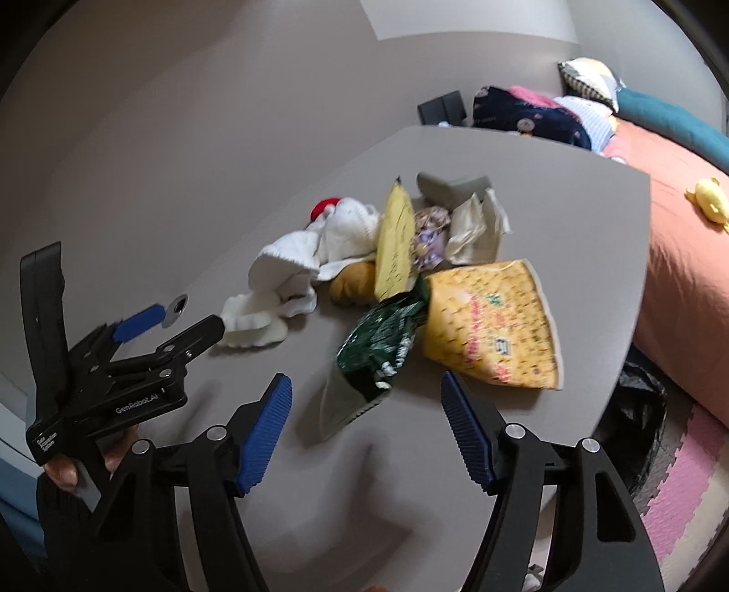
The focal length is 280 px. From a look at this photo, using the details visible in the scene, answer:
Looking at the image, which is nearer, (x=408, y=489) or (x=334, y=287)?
(x=408, y=489)

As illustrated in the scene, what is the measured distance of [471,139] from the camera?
1.283 feet

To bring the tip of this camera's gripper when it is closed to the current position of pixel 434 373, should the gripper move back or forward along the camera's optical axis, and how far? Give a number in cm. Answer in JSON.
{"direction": "forward", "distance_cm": 4.8}

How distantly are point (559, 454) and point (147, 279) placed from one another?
1.637 feet

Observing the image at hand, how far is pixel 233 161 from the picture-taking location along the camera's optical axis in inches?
13.96

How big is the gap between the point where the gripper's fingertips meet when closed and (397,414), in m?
0.05

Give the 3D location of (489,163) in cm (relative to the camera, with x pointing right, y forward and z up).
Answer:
(17.1, 32.3, 19.7)

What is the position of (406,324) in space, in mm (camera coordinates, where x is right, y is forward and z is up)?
(20, 138, -9)

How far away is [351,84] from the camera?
40.1cm

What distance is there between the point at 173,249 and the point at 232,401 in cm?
28.4

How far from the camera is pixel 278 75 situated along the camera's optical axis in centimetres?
31.8

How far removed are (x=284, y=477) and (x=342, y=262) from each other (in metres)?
0.17

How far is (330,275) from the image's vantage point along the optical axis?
0.753 feet

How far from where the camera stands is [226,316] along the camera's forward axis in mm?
251

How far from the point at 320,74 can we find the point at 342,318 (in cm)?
43.3

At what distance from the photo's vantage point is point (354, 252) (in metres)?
0.24

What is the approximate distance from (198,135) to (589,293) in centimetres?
49.7

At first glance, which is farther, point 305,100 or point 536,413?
point 305,100

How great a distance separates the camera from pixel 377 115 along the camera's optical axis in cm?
46.9

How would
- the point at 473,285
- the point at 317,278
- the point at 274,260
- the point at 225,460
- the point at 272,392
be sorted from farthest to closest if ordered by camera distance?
the point at 317,278 > the point at 274,260 > the point at 473,285 > the point at 272,392 > the point at 225,460

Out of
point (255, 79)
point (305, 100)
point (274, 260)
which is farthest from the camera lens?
point (305, 100)

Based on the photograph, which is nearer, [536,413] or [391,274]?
[536,413]

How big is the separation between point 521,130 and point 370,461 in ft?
2.21

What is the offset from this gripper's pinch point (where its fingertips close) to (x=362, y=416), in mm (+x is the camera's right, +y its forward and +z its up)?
(-3, 46, -36)

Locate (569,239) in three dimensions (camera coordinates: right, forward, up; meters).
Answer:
(0.186, 0.201, 0.061)

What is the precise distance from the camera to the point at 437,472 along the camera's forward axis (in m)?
0.14

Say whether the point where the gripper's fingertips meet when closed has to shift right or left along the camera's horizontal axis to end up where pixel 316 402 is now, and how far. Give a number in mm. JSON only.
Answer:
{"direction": "left", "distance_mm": 36}
